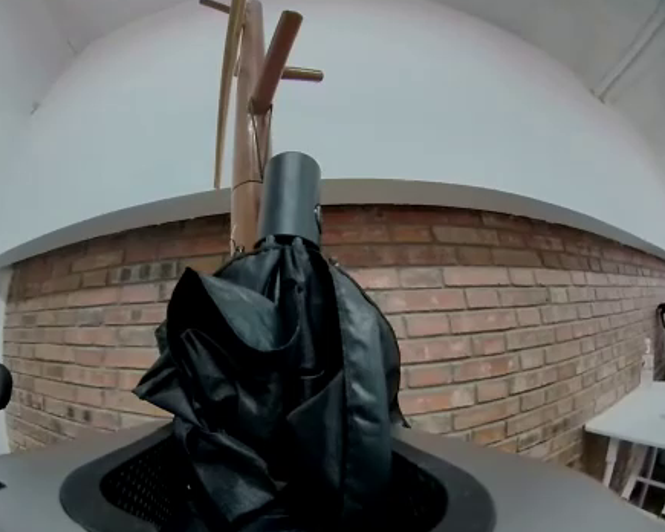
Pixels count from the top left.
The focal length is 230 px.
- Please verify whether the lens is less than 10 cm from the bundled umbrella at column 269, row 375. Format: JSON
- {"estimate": true}
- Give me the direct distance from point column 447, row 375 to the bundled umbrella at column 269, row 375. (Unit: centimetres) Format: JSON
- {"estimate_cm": 56.9}
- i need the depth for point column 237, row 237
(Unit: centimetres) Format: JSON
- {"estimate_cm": 13.9}
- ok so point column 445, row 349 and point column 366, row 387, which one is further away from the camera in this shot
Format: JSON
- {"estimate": "point column 445, row 349"}
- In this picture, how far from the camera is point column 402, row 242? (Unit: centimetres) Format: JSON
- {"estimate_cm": 60.0}
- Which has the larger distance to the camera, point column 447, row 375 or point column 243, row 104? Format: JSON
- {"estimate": "point column 447, row 375"}
